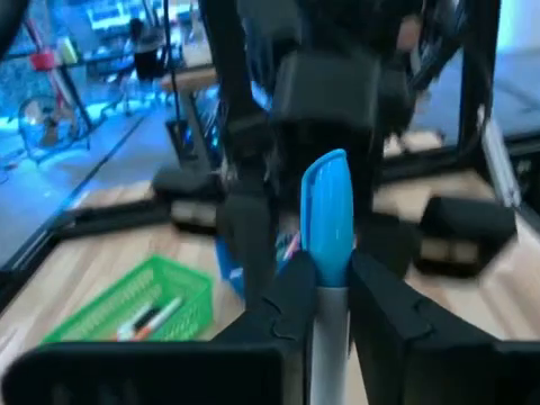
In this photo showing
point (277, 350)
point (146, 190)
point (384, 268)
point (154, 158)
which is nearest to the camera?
point (277, 350)

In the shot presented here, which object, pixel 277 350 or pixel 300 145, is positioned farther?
pixel 300 145

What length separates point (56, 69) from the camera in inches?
157.48

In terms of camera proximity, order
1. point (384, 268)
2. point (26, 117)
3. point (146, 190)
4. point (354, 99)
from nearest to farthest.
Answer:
point (384, 268) < point (354, 99) < point (146, 190) < point (26, 117)

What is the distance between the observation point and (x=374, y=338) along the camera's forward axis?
78mm

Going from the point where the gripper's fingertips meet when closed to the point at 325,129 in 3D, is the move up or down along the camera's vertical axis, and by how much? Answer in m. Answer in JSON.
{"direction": "up", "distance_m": 0.051}

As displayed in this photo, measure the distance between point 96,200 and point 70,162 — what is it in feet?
10.68

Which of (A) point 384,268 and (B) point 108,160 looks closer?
(A) point 384,268

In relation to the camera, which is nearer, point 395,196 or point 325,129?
point 325,129

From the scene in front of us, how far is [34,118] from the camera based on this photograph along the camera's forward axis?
386.8 centimetres

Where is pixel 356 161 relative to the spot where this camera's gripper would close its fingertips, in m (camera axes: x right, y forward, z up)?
(0.021, 0.059, 0.039)

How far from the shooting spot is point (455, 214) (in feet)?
0.52

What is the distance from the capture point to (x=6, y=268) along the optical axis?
0.57 meters

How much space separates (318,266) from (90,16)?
4.70 metres

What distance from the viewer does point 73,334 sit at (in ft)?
1.32

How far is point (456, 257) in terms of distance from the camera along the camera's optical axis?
0.590 ft

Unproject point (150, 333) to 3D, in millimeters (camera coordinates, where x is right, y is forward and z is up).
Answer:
(-135, 423, -149)

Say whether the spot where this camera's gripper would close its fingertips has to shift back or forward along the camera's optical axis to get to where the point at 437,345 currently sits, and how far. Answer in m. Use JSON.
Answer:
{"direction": "back", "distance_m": 0.054}

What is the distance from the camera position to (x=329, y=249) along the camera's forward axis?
0.10 metres

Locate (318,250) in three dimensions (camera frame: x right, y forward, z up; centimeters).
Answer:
(1.4, 10.0, -1.3)

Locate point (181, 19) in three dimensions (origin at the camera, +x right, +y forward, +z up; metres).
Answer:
(-0.905, 3.861, 1.895)

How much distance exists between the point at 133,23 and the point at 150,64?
0.47m

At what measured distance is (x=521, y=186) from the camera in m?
0.58

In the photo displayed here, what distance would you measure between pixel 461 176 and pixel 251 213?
0.51 m

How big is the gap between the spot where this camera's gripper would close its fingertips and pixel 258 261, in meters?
0.07

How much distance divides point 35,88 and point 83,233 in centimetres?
423.7

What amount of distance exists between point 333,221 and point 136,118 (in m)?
4.65
